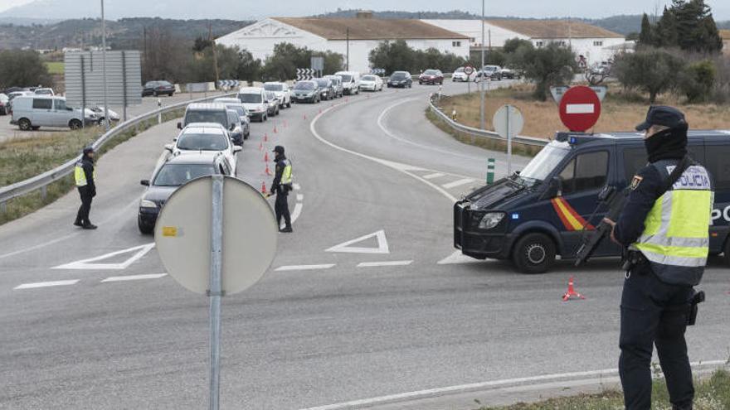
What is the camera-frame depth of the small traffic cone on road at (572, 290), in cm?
1235.9
